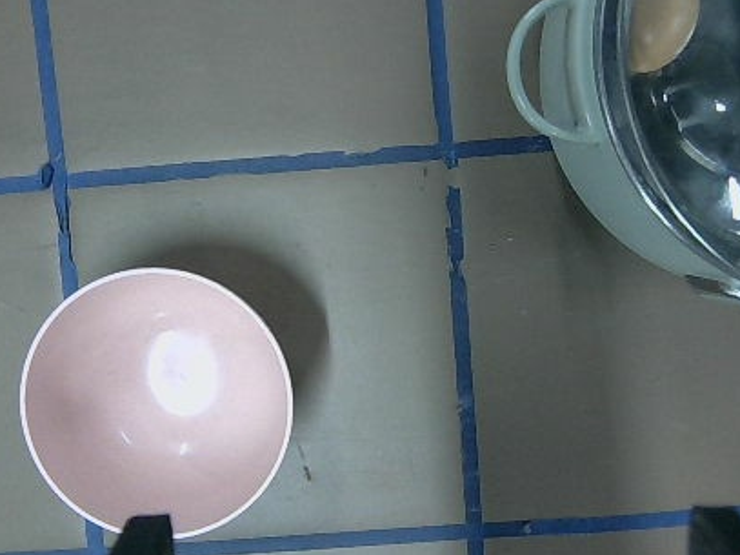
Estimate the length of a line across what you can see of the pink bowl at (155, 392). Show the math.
Actual span ≈ 14.7 cm
Edges: (20, 403), (291, 403)
Apparent span = 291 - 20 = 271 px
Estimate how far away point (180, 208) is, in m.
0.520
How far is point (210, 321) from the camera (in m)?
0.509
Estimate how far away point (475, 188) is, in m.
0.514
